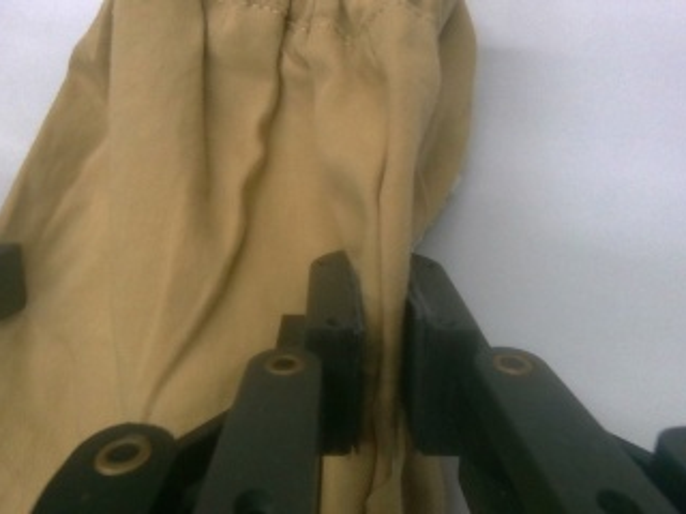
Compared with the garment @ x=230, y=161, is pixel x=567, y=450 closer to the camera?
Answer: yes
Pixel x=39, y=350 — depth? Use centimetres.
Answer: The camera is 13.3 centimetres from pixel x=39, y=350.
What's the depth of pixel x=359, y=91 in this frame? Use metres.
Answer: Roughly 0.096 metres from the viewpoint.
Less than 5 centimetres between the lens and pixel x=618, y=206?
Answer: no
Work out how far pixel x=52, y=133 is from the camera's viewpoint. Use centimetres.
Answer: Maybe 13.5 centimetres.
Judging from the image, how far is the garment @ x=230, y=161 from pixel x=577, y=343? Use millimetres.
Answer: Around 93 millimetres.
